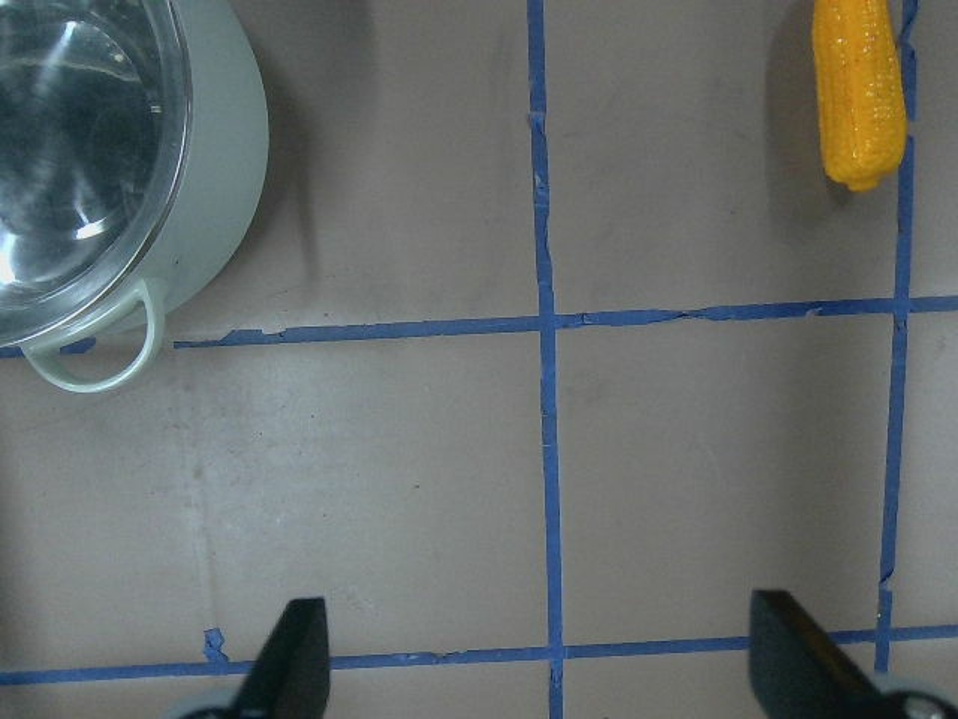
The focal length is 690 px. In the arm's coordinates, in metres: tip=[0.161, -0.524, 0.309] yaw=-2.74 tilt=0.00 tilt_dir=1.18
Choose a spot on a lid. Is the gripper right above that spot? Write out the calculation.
Lid: pixel (95, 90)
Where the gripper would land: (502, 402)
Error right in the image ≈ -0.228 m
Error up in the image ≈ 0.189 m
Image right, in the arm's axes = (cos(yaw), sin(yaw)) = (cos(-2.74), sin(-2.74)) = (-0.920, -0.391)
Image up, in the arm's axes = (-sin(yaw), cos(yaw)) = (0.391, -0.920)
Move = error right * image right + error up * image up = -0.228 * (-0.920, -0.391) + 0.189 * (0.391, -0.920) = (0.284, -0.085) m
New position = tip + move = (0.161, -0.524) + (0.284, -0.085) = (0.445, -0.609) m
Length of the move = sqrt(0.284^2 + (-0.085)^2) = 0.296 m
Lined up (within 0.02 m)? 0.296 >= 0.02, so no
